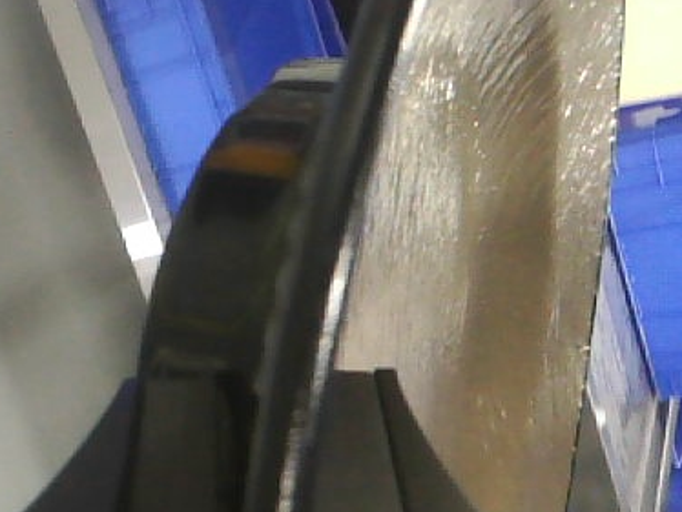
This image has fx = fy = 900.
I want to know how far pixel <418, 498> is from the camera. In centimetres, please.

approx. 9.1 centimetres

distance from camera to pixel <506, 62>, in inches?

approx. 7.9 inches

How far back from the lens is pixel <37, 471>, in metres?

approx. 1.368 metres

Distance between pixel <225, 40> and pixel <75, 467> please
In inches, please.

approx. 43.0 inches

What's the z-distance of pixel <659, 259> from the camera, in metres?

approx. 1.412 metres

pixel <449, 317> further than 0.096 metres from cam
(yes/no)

yes

